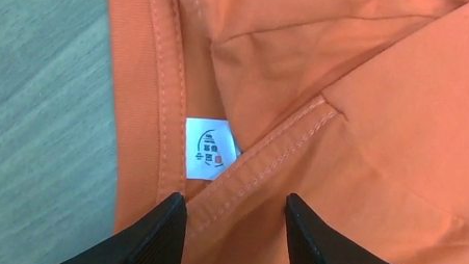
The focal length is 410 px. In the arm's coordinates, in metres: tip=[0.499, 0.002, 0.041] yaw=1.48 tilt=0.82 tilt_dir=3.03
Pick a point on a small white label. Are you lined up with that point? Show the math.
Small white label: at (211, 151)
Going straight down, the gripper lands at: (234, 193)
Offset right in the picture ≈ -0.010 m
Offset up in the picture ≈ 0.016 m
Picture right, in the arm's axes = (cos(yaw), sin(yaw)) = (cos(1.48), sin(1.48)) = (0.091, 0.996)
Picture up, in the arm's axes = (-sin(yaw), cos(yaw)) = (-0.996, 0.091)
Move = offset right · picture right + offset up · picture up = -0.010 · (0.091, 0.996) + 0.016 · (-0.996, 0.091) = (-0.017, -0.009) m
Goal = tip + move = (0.499, 0.002) + (-0.017, -0.009) = (0.482, -0.007) m
Length of the move = √((-0.017)² + (-0.009)²) = 0.019 m
Lined up (within 0.02 m)? 0.019 < 0.02, so yes
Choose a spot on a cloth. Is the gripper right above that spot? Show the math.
Cloth: at (383, 47)
Going straight down, the gripper lands at: (234, 193)
Offset right in the picture ≈ 0.057 m
Offset up in the picture ≈ 0.056 m
Picture right, in the arm's axes = (cos(yaw), sin(yaw)) = (cos(1.48), sin(1.48)) = (0.091, 0.996)
Picture up, in the arm's axes = (-sin(yaw), cos(yaw)) = (-0.996, 0.091)
Move = offset right · picture right + offset up · picture up = 0.057 · (0.091, 0.996) + 0.056 · (-0.996, 0.091) = (-0.051, 0.062) m
Goal = tip + move = (0.499, 0.002) + (-0.051, 0.062) = (0.448, 0.064) m
Length of the move = √((-0.051)² + 0.062²) = 0.080 m
Lined up (within 0.02 m)? 0.080 ≥ 0.02, so no
